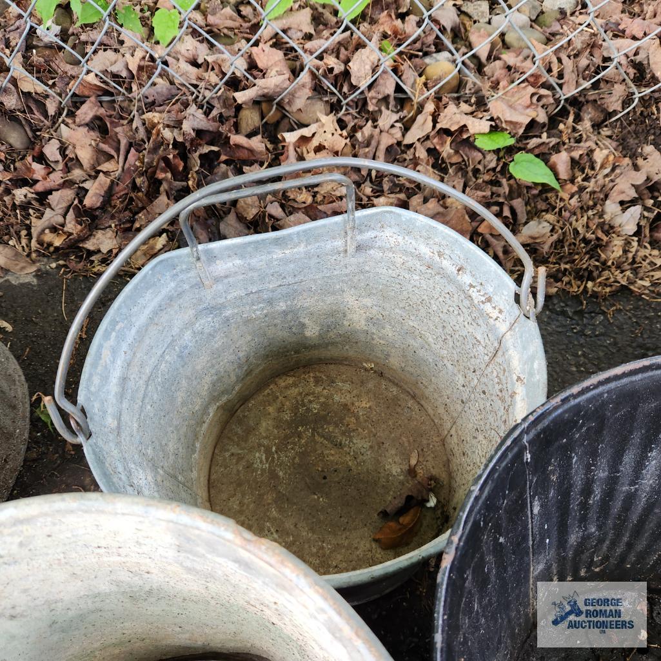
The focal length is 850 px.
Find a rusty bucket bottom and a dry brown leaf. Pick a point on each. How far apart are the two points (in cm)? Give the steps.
Rusty bucket bottom: pixel (327, 464), depth ≈ 82.8 cm
Dry brown leaf: pixel (521, 107), depth ≈ 85.3 cm
Difference across the image ≈ 40.3 cm
Depth difference = 85.3 − 82.8 = 2.5 cm
Straight-line distance = √(difference across the image² + depth difference²) = √(40.3² + 2.5²) = 40.4 cm
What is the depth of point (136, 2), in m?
0.87
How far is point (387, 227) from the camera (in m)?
0.70
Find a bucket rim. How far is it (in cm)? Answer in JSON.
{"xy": [315, 229], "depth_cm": 68.1}
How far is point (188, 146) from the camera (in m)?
0.84
